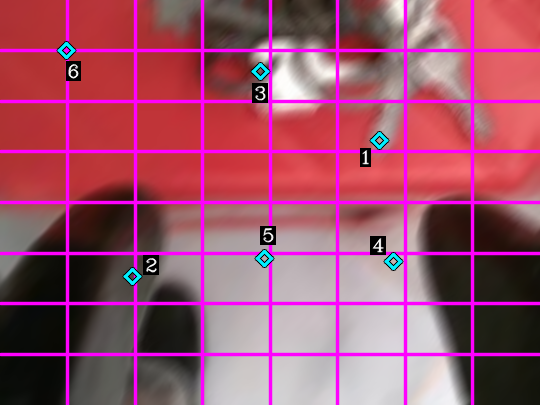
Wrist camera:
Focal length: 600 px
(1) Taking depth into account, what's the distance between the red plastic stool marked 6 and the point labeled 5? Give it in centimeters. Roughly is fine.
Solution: 45 cm
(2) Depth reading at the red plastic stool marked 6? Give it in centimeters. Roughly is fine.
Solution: 20 cm
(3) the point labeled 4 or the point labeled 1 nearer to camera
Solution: the point labeled 1
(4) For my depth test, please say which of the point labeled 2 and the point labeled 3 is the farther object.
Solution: the point labeled 3
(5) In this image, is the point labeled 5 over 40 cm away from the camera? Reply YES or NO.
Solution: YES
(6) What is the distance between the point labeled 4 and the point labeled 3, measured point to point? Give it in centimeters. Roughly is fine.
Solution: 48 cm
